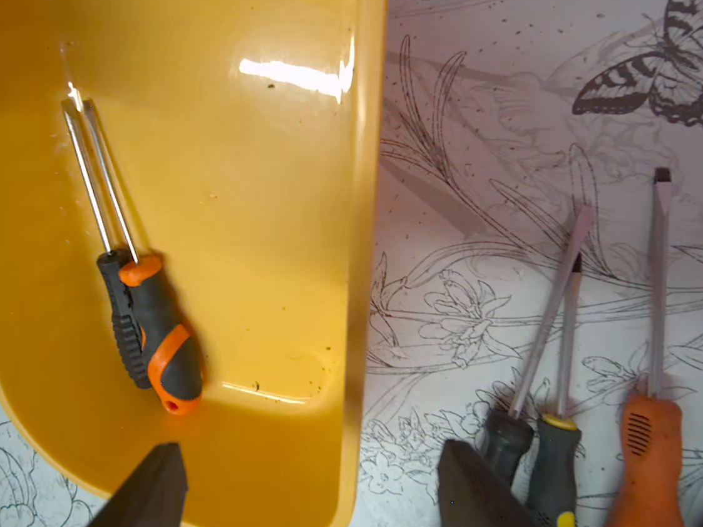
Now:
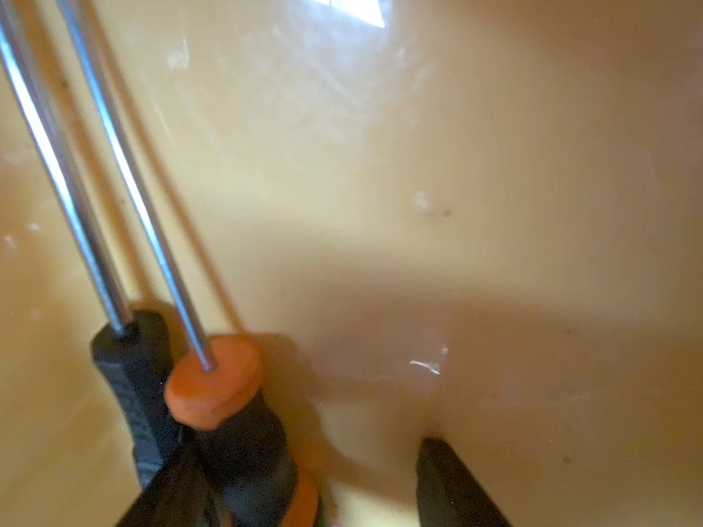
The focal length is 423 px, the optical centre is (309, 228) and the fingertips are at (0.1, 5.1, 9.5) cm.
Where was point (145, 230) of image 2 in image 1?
[118, 213]
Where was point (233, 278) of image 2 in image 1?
[148, 229]
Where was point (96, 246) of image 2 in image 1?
[103, 221]
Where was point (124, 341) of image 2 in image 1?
[110, 256]
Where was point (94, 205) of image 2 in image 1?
[102, 202]
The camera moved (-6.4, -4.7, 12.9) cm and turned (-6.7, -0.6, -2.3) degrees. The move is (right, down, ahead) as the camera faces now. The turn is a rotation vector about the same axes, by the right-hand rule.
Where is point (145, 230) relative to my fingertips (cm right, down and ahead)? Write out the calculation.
Match in image 1: (118, 213)
Lens distortion: small, but non-square pixels can throw off triangulation
Estimated depth ≈ 8.3 cm
Right of the camera = (x - centre x) * depth / focal length = (145 - 309) * 8.3 / 423 = -3.2 cm
Down from the camera = (y - centre y) * depth / focal length = (230 - 228) * 8.3 / 423 = 0.0 cm
From the fingertips = (right, down, depth) - fingertips = (-3.2, 0.0, 8.3) - (0.1, 5.1, 9.5) = (-3.3, -5.1, -1.2) cm
Between the fingers? no
